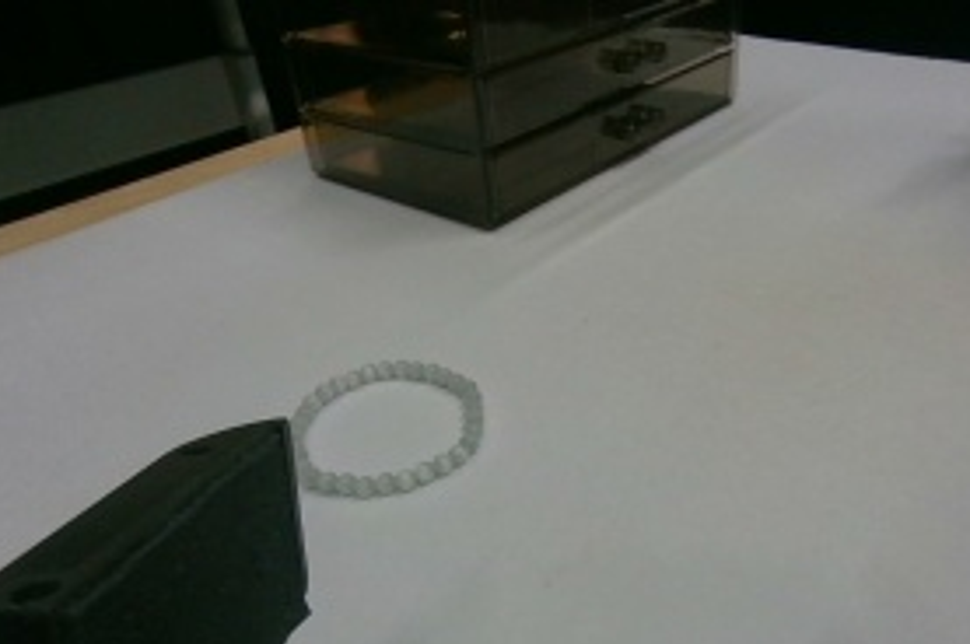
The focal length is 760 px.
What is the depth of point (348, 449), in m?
0.23
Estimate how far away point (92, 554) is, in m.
0.06
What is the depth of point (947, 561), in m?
0.19
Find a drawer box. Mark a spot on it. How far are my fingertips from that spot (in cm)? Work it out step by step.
Where the fingertips would meet: pixel (671, 463), depth ≈ 11.2 cm
Drawer box: pixel (474, 183), depth ≈ 34.2 cm
Ahead = object depth - fingertip depth = 34.2 - 11.2 = 23.0 cm
Right of the fingertips ≈ -6.7 cm
Down from the fingertips ≈ -11.3 cm
Straight-line distance = √(ahead² + right² + down²) = √(23.0² + (-6.7)² + (-11.3)²) = 26.5 cm
